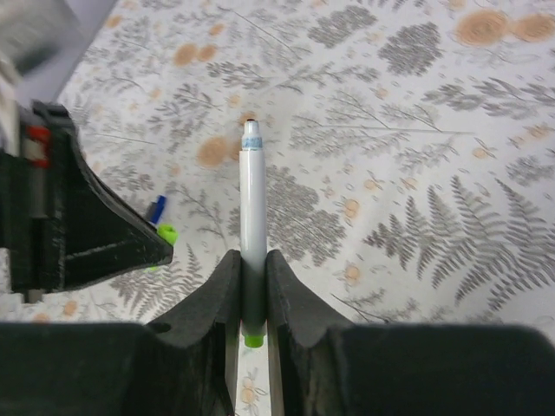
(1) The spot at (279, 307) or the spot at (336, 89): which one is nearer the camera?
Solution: spot at (279, 307)
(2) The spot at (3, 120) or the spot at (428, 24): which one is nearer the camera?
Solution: spot at (3, 120)
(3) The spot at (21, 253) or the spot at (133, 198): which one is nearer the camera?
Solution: spot at (21, 253)
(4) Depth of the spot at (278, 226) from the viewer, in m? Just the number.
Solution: 0.356
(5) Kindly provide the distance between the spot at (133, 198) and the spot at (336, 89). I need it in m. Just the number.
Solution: 0.267
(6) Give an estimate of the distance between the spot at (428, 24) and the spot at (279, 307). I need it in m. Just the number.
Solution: 0.378
